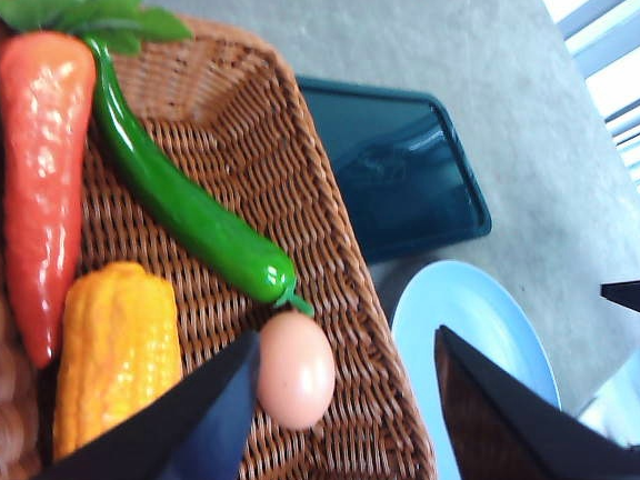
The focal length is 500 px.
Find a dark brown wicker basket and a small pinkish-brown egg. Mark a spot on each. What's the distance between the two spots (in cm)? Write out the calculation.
Dark brown wicker basket: at (351, 286), depth ≈ 29.4 cm
Small pinkish-brown egg: at (296, 371), depth ≈ 25.4 cm
Gap in the image plane ≈ 4.7 cm
Depth gap = 29.4 - 25.4 = 4.0 cm
Straight-line distance = √(gap in the image plane² + depth gap²) = √(4.7² + 4.0²) = 6.2 cm
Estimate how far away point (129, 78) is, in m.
0.278
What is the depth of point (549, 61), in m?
0.879
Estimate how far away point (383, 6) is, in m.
0.569
